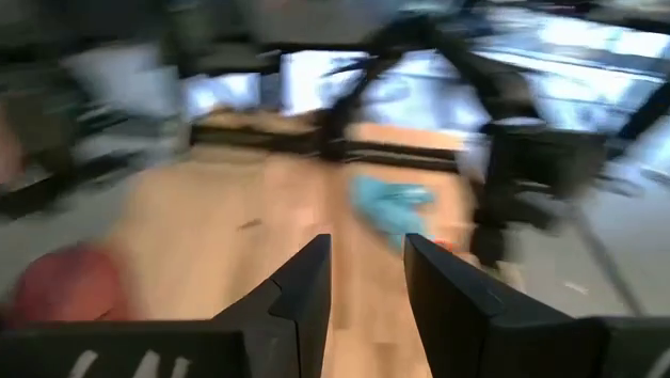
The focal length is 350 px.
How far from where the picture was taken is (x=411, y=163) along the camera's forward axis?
3.112 ft

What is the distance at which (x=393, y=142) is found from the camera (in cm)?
100.3

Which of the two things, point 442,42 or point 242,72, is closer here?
point 442,42

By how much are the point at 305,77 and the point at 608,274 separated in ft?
6.55

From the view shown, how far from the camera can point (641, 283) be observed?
190.4 centimetres

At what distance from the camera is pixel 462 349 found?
2.61 inches

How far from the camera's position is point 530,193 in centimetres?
44.5

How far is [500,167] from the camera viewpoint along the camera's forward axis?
46.3cm

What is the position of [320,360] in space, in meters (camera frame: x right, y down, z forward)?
(-0.003, 0.041, 0.083)

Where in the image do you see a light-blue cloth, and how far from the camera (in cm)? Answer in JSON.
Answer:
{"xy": [392, 204], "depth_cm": 78.2}

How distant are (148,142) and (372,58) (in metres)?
0.58

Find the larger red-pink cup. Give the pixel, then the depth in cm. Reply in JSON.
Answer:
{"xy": [66, 284], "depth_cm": 32.6}

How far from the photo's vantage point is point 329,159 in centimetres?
91.8

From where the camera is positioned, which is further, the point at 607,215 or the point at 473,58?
the point at 607,215

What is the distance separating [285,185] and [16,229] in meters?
1.04

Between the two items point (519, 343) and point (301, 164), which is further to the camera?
point (301, 164)

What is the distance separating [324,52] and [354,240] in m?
0.69

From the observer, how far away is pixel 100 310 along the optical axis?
13.31 inches

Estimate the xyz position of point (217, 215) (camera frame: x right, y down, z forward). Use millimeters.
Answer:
(-252, 56, 742)
